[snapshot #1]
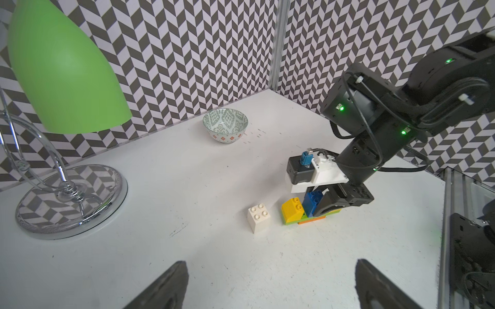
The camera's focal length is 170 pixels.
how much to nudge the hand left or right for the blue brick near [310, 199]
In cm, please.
Approximately 9.1 cm to the right.
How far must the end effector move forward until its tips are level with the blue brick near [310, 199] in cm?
19.3 cm.
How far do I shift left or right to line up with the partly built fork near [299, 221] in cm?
7.7 cm to the right to line up with the partly built fork near [299, 221].
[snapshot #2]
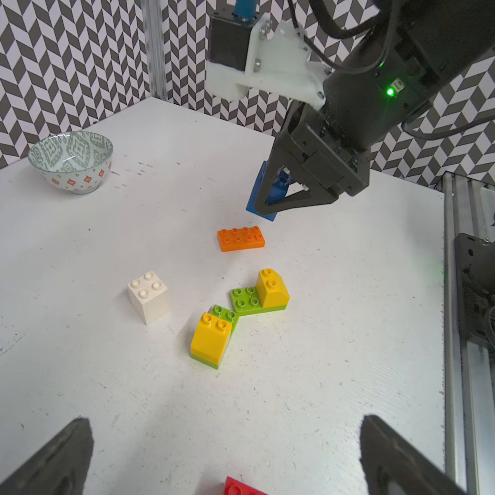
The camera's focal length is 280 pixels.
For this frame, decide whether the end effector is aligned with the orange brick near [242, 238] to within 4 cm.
no
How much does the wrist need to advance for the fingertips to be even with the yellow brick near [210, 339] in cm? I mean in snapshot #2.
About 14.3 cm.
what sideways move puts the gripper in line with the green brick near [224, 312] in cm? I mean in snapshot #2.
For the green brick near [224, 312]: 1.8 cm to the right.
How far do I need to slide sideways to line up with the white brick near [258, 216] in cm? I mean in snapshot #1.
0.3 cm to the left, roughly.
